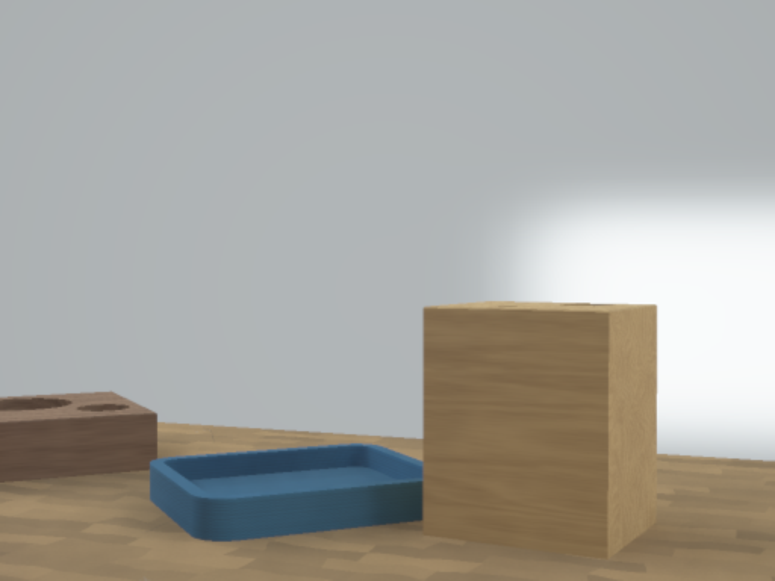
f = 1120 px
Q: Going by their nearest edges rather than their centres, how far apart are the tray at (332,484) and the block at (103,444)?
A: 0.05 m
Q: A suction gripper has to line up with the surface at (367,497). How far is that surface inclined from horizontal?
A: 90 degrees
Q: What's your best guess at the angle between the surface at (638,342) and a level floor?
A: 90 degrees
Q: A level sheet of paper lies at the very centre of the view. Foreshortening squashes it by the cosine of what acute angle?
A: 88 degrees
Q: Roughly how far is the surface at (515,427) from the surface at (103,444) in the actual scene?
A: 0.21 m
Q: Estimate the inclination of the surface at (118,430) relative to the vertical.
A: 0 degrees
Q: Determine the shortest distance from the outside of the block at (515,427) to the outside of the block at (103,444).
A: 0.16 m
